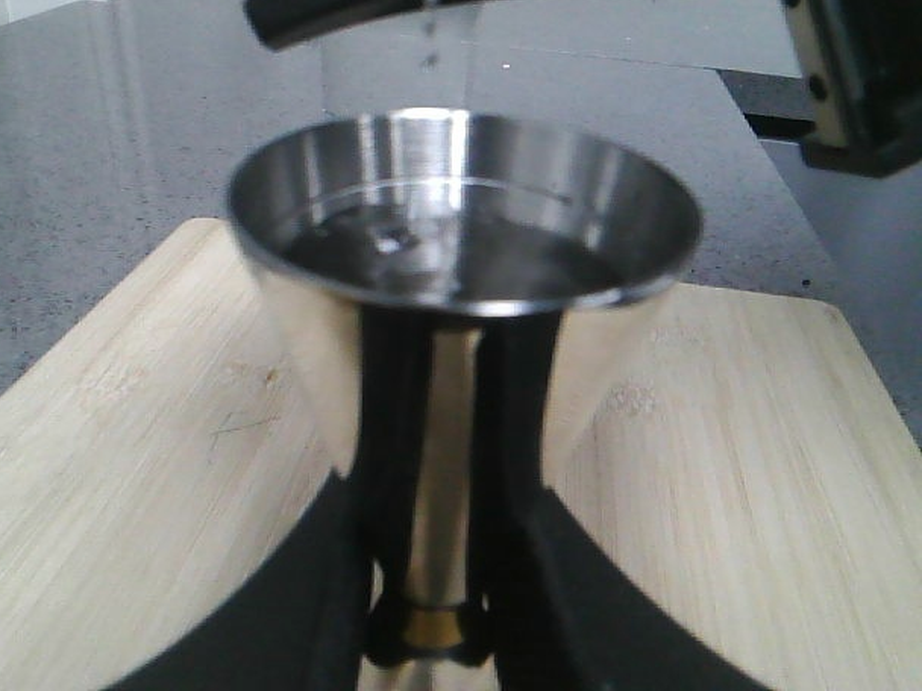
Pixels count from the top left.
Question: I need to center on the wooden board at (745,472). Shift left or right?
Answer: right

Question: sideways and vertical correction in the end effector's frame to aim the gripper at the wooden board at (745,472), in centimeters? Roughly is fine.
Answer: 9 right, then 5 down

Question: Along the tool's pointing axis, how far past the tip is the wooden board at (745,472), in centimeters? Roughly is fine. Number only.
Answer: 9

